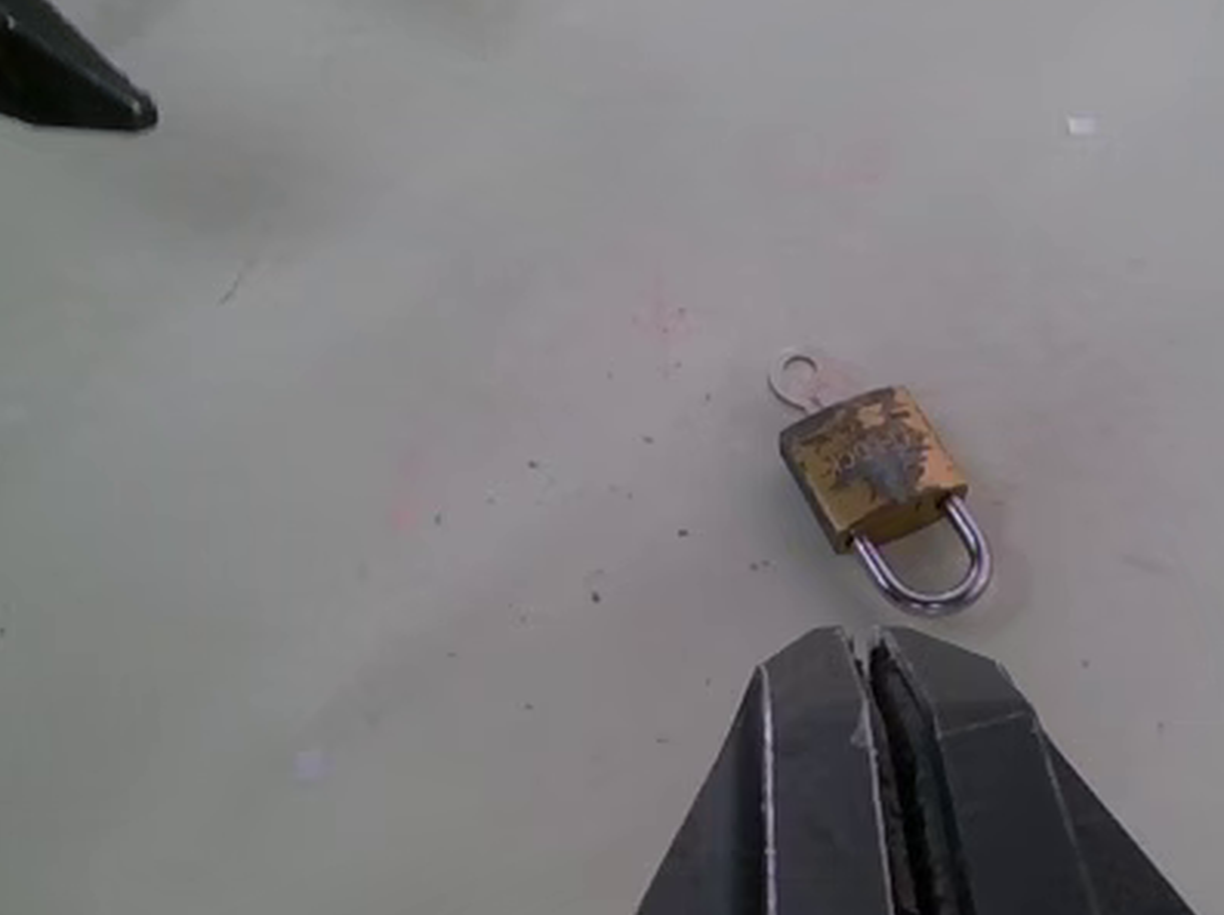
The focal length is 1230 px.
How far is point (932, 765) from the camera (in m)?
0.073
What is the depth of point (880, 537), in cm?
20.2
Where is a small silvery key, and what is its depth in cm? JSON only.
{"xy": [800, 377], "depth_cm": 22.3}
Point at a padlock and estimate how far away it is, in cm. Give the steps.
Location: (874, 472)
Edges: (818, 516), (940, 444)
Size in pixels = √((940 − 818)² + (516 − 444)²) = 142 px
Real size ≈ 2.3 cm
Depth = focal length × real size / size in pixels = 1230 × 2.3 / 142 = 19.9 cm
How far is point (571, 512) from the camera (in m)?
0.213
